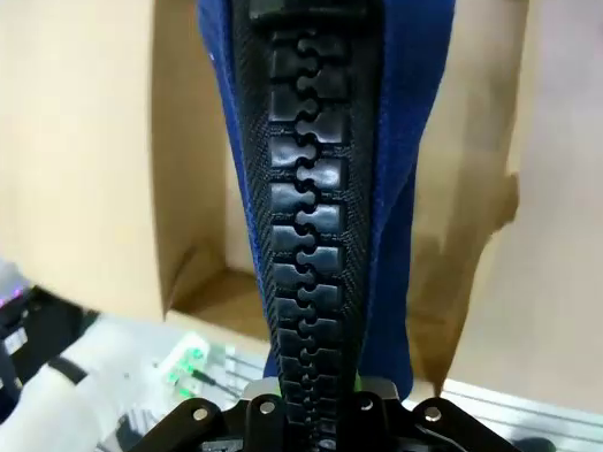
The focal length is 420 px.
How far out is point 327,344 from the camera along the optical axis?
0.081 metres

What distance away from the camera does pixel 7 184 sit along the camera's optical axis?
0.914ft

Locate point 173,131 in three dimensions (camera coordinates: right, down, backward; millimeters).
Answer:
(-75, -56, -234)

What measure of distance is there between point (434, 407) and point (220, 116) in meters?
0.237

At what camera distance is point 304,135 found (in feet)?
0.211

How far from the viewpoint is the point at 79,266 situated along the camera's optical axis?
10.62 inches

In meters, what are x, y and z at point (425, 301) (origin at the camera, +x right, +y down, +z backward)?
(0.088, 0.053, -0.286)

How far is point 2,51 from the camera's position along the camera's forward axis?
0.244 metres

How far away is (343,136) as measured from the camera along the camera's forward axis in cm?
6.4

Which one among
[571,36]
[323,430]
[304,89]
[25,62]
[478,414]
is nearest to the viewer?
[304,89]

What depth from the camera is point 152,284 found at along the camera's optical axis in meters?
0.252

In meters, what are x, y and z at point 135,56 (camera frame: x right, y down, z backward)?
(-0.089, -0.092, -0.202)

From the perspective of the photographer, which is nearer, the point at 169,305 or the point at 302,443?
the point at 302,443

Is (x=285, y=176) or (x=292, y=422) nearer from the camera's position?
(x=285, y=176)

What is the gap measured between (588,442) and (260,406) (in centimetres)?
57.5

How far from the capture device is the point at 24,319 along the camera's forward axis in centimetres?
160.5

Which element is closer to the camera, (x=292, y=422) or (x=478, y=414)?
(x=292, y=422)

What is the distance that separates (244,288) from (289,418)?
222 mm

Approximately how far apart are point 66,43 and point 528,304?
13.85 inches

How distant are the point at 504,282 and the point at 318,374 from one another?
8.83 inches

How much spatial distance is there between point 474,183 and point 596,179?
83 millimetres

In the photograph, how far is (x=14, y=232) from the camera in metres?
0.290

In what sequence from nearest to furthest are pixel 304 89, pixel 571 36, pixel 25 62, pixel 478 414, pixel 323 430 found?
pixel 304 89, pixel 323 430, pixel 571 36, pixel 25 62, pixel 478 414
